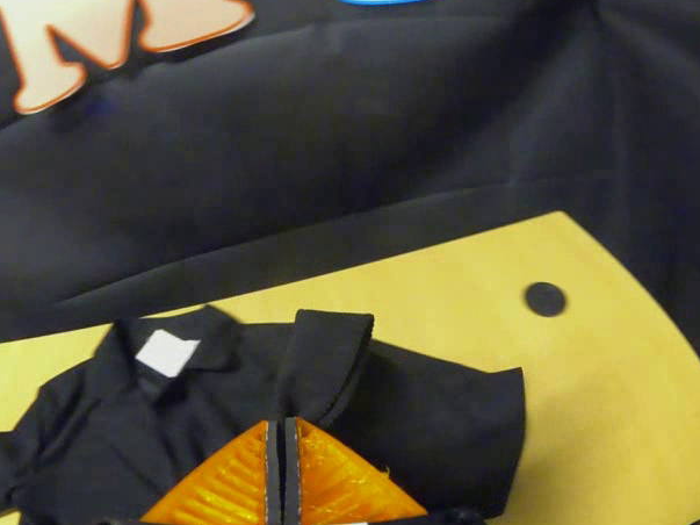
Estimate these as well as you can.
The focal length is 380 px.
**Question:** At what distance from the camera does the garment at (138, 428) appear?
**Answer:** Around 303 millimeters

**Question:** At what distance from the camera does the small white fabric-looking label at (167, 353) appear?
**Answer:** Around 387 millimeters

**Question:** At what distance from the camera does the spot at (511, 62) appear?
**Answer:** Around 519 millimeters

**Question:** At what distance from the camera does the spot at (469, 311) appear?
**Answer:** Around 401 millimeters

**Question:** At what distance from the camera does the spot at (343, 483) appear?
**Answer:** Around 93 millimeters

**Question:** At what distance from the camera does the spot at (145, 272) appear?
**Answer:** Around 602 millimeters

